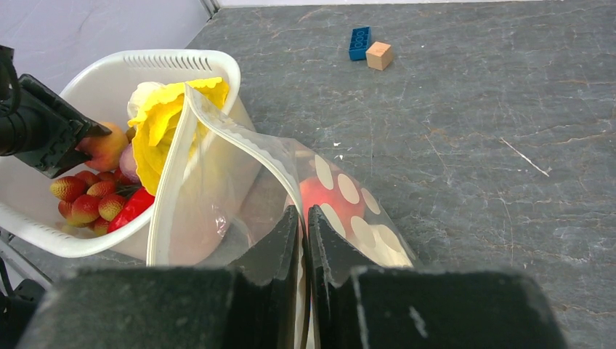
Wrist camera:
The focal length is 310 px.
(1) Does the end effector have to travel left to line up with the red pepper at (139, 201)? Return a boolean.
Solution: True
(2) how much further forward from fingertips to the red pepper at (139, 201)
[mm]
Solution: That'd be 143 mm.
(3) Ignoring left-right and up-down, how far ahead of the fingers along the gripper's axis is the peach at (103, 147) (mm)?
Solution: 231 mm.
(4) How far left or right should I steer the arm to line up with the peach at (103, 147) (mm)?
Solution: Roughly 288 mm to the left for the peach at (103, 147).
